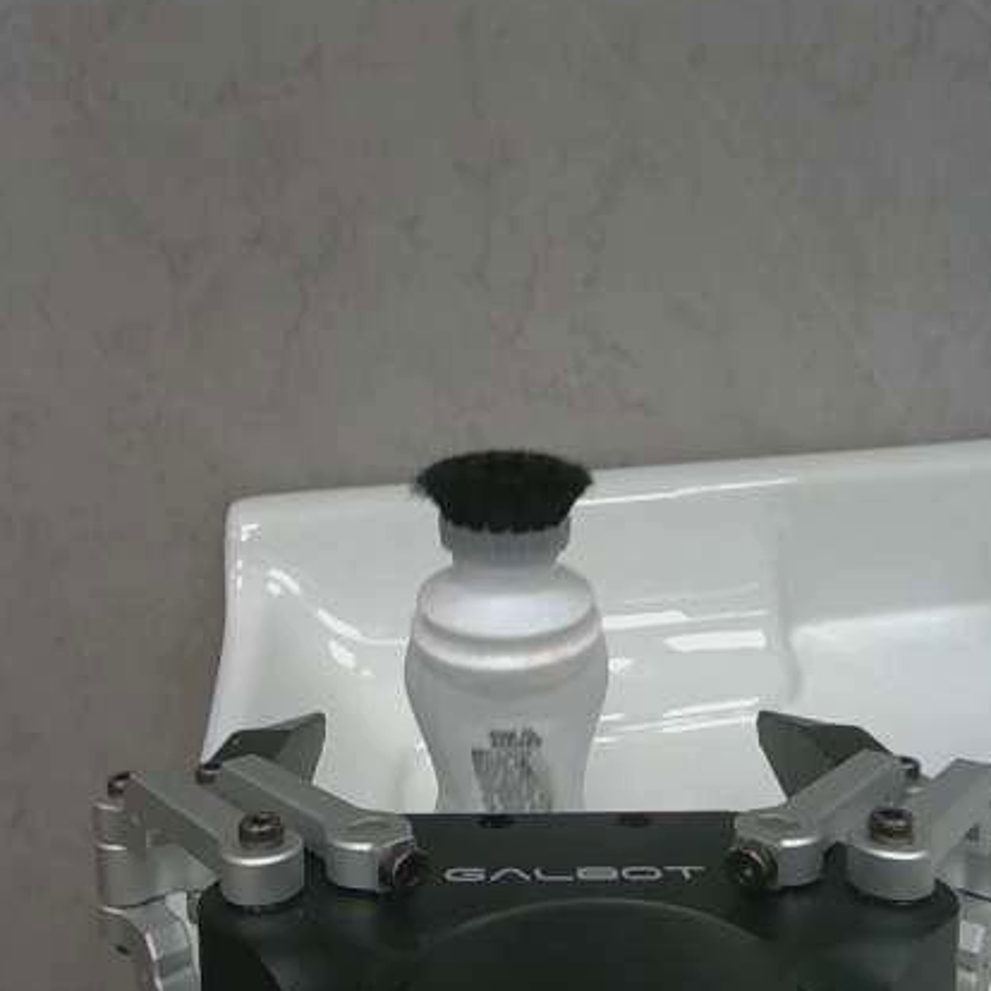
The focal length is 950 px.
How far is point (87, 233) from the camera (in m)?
0.33
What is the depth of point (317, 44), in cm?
31.3
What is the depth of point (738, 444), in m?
0.40
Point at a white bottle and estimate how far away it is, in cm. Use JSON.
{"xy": [508, 652], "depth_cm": 18.1}
